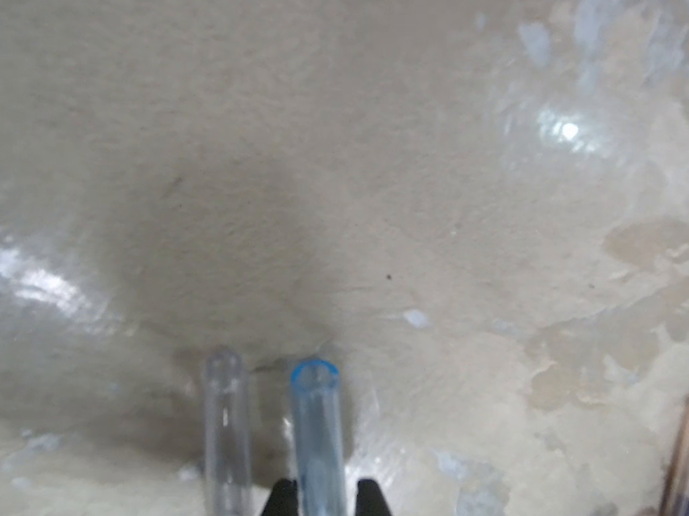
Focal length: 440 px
[INFO] nearer to lens (pixel (448, 265) / pixel (48, 67)): pixel (48, 67)
[INFO] range to pixel (292, 401) (cm): 9.1
[INFO] pixel (589, 376) observed depth (cm): 11.1
[INFO] pixel (146, 380) camera depth (cm): 8.1
[INFO] distance pixel (415, 134) to pixel (146, 380) (cm): 6.5
[INFO] camera-to-pixel (415, 134) distance (cm): 7.9
[INFO] pixel (676, 212) camera range (cm): 10.1
